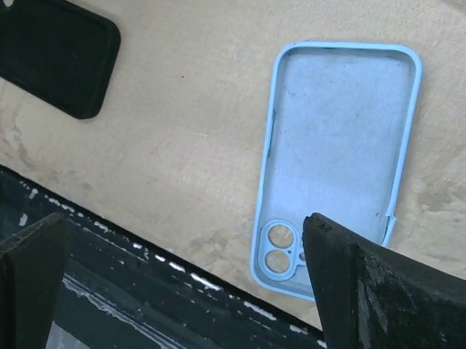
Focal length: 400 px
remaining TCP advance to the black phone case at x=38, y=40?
0.20 metres
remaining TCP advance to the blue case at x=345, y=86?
0.10 metres
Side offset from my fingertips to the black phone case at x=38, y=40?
left 0.12 metres
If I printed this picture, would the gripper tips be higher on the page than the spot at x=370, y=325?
yes
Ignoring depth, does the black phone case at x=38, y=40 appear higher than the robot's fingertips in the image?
yes
